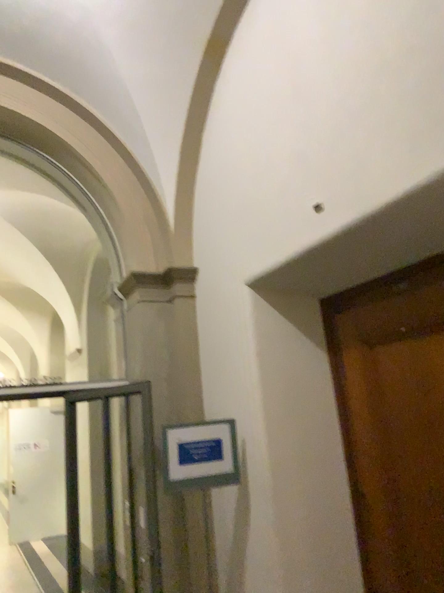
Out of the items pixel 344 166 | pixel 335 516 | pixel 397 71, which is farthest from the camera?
pixel 335 516

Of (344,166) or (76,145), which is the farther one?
(76,145)

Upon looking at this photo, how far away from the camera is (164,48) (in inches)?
139

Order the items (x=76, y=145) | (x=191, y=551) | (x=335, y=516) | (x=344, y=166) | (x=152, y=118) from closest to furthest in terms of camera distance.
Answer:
(x=344, y=166) < (x=335, y=516) < (x=191, y=551) < (x=152, y=118) < (x=76, y=145)

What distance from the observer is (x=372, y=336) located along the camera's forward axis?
3.01 meters

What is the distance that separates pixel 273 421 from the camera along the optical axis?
3094 mm

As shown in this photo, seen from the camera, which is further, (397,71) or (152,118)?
(152,118)

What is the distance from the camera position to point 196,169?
407 cm

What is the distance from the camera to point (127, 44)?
3479 mm

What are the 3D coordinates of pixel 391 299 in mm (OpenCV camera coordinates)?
(996, 51, 2887)

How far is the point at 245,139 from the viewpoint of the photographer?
11.4ft

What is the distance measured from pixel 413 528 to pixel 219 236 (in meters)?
2.29

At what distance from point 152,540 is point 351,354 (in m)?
2.00

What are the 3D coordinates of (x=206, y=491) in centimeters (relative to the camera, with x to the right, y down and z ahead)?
(-11, 140, 344)

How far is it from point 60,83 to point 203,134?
120cm

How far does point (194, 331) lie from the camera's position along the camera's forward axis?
13.1ft

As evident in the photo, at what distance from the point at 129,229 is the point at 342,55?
7.31 ft

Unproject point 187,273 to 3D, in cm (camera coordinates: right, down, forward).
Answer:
(-27, -14, 400)

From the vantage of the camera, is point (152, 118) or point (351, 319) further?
point (152, 118)

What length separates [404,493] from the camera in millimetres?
2736

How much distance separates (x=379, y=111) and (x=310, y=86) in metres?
0.63

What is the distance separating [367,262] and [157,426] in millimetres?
2153

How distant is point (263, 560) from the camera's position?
9.83 feet
